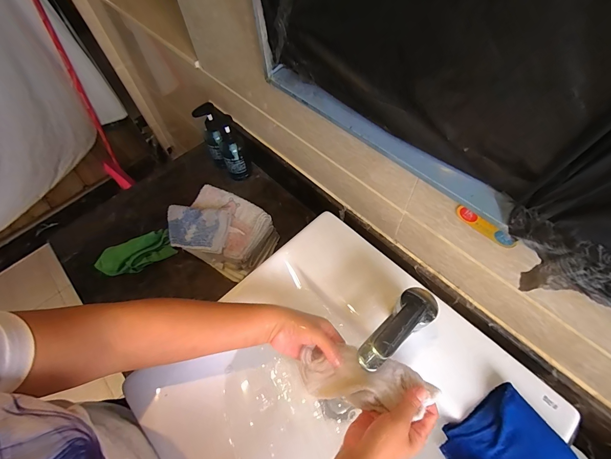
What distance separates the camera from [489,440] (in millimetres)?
382

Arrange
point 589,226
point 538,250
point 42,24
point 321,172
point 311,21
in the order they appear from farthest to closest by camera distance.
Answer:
1. point 42,24
2. point 321,172
3. point 311,21
4. point 538,250
5. point 589,226

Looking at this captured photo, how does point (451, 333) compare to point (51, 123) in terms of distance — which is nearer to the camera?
point (451, 333)

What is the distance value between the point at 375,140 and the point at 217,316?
304 millimetres

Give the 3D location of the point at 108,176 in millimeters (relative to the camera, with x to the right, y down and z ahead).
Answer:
(-1068, -285, 1673)

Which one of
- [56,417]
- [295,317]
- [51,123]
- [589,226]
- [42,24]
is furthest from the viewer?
[51,123]

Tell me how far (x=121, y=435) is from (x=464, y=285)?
0.525 metres

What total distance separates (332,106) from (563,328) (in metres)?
0.426

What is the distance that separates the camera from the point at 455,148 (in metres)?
0.332

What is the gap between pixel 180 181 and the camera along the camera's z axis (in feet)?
2.640

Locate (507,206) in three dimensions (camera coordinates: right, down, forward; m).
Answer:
(0.213, -0.025, 0.325)

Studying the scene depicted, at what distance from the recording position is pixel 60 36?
1.214 m

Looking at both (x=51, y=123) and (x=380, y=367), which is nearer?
(x=380, y=367)

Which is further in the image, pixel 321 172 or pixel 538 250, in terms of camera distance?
pixel 321 172

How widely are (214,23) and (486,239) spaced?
22.91 inches

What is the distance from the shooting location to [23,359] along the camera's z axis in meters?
0.251

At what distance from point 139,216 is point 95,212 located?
12.7 centimetres

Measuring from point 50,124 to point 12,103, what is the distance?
13.3 centimetres

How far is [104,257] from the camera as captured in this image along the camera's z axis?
2.241 feet

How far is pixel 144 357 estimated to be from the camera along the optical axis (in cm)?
35.8

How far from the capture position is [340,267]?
21.00 inches

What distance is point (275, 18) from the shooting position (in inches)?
15.36

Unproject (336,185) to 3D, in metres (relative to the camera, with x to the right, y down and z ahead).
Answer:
(0.062, -0.087, 0.603)
